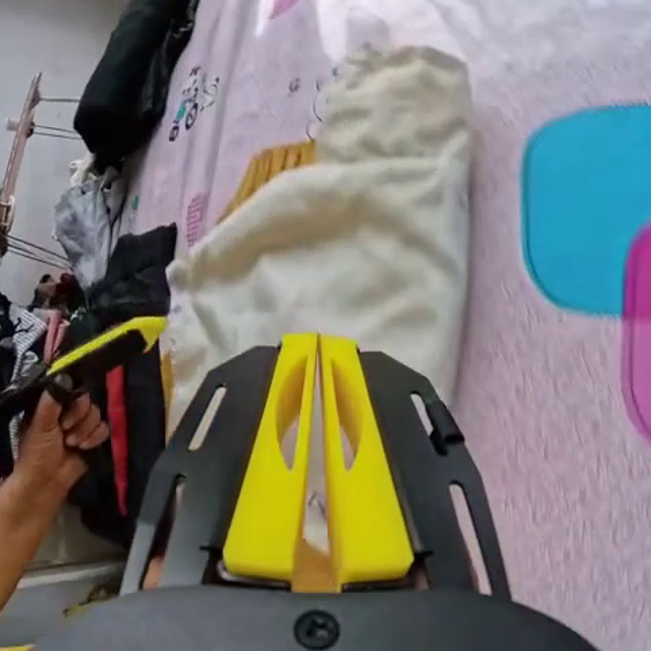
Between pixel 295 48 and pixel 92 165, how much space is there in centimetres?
86.5

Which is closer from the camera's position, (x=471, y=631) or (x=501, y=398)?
(x=471, y=631)

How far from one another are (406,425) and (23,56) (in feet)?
7.371

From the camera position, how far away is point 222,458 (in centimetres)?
7.5

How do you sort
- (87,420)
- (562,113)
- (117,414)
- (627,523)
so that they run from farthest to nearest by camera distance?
(117,414), (87,420), (562,113), (627,523)

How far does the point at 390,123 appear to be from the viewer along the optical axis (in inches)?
8.00

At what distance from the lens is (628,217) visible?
16.2cm

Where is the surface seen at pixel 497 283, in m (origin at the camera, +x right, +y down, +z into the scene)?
(0.103, -0.025, 0.215)

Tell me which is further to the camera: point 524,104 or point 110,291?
point 110,291

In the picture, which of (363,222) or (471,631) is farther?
(363,222)

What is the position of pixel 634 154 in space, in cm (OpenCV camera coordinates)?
(17.0, -9.4, 15.7)

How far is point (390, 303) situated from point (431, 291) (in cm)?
2.5

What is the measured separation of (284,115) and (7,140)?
1.737m

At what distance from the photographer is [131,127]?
748mm

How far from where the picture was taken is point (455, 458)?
78 millimetres

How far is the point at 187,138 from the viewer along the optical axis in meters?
0.599

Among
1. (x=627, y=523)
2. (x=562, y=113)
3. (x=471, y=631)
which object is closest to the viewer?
(x=471, y=631)

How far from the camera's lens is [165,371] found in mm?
404

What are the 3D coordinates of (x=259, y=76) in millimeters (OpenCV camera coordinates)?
(-85, -328, 439)

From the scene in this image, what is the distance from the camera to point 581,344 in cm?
17.8

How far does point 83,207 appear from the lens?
0.928 meters

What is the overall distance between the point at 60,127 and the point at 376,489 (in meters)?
1.810

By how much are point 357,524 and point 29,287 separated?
1.793 meters
